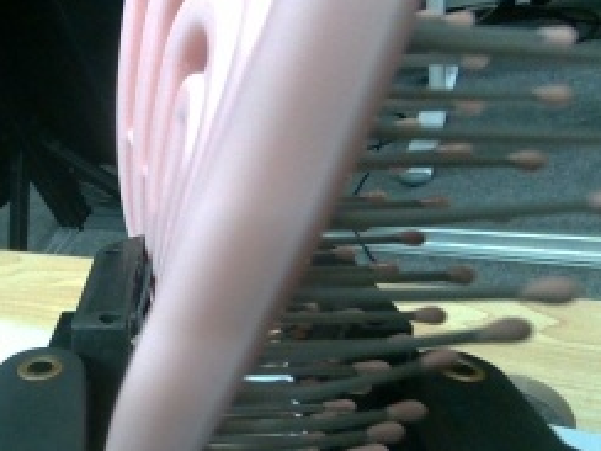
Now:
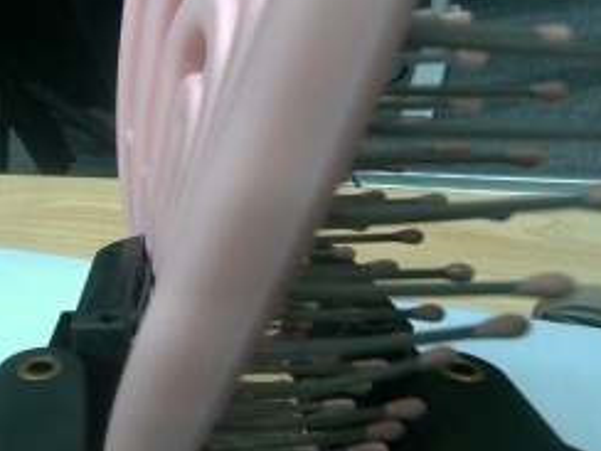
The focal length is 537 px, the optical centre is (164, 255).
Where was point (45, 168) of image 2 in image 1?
[61, 222]
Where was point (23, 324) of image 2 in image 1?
hidden
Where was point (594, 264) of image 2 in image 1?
[518, 356]
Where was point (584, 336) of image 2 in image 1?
hidden
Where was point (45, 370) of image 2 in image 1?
on the gripper
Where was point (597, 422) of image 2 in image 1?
out of view
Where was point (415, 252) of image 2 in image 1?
hidden
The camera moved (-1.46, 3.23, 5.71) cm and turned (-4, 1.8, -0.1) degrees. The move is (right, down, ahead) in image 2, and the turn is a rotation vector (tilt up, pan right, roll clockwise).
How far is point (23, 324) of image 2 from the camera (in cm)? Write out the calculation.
Same point in image 1: hidden, so can't triangulate
Estimated depth ≈ 32.7 cm
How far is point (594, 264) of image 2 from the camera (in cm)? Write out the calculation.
Same point in image 1: (518, 356)
Lens distortion: small
Corrected for the turn = (518, 356) rotated by (4, -1.8, 0.1) degrees = (491, 317)
Shift in x = 491 − 594 = -103 px
Pixels from centre = 491 − 164 = 327 px
Depth = (focal length × move right − pixels from centre × move ahead) ÷ shift = (537 × (-1.46) − 327 × 5.71) ÷ (-103) = (-784.02 − 1867.17) ÷ (-103) = -2651.19 ÷ (-103) = 25.7 cm
